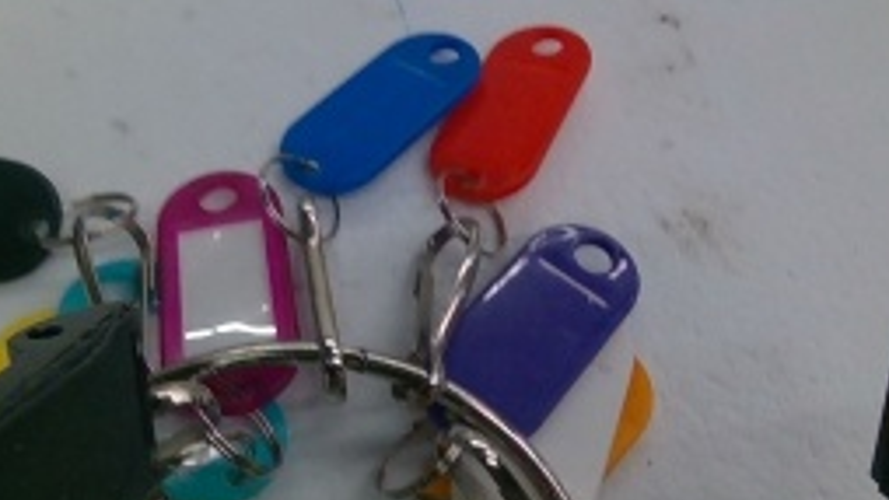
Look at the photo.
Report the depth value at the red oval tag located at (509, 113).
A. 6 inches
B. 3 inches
A. 6 inches
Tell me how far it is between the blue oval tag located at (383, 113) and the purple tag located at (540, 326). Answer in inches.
2 inches.
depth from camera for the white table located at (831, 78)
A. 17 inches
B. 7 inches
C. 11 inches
B. 7 inches
